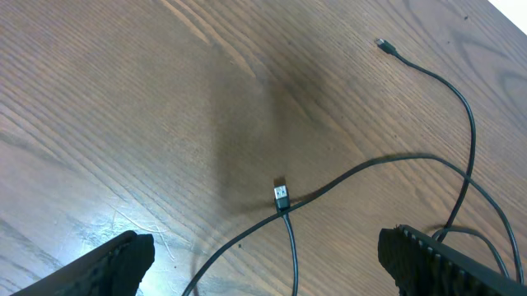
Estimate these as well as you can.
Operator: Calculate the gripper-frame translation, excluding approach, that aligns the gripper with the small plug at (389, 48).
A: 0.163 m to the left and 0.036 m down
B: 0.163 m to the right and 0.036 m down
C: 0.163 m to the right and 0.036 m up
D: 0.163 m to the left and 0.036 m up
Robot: C
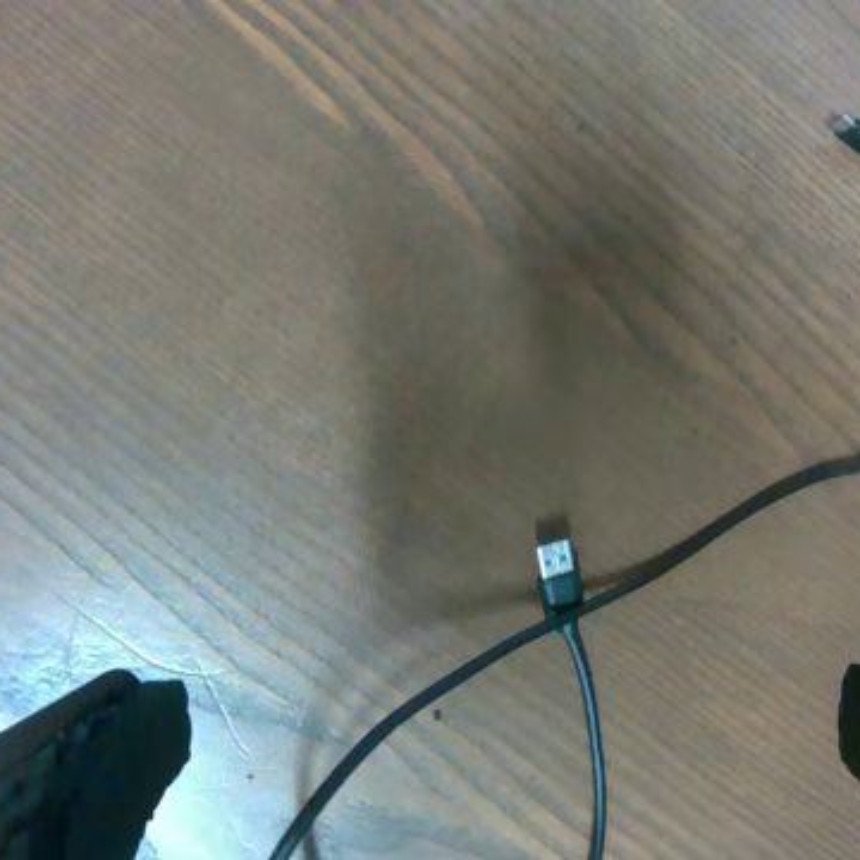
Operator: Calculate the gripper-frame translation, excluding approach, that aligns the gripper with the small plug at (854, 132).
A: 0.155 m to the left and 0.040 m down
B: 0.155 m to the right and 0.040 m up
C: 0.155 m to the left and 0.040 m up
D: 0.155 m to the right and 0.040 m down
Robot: B
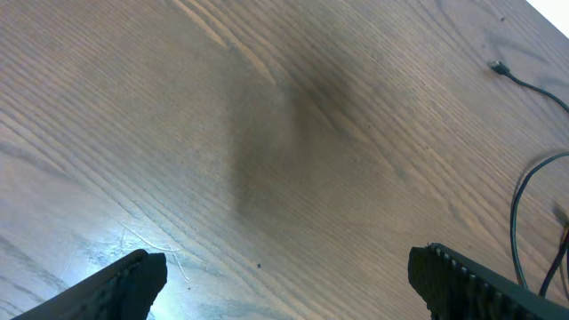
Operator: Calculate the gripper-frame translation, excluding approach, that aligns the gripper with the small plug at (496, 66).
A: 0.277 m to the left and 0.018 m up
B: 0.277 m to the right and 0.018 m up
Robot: B
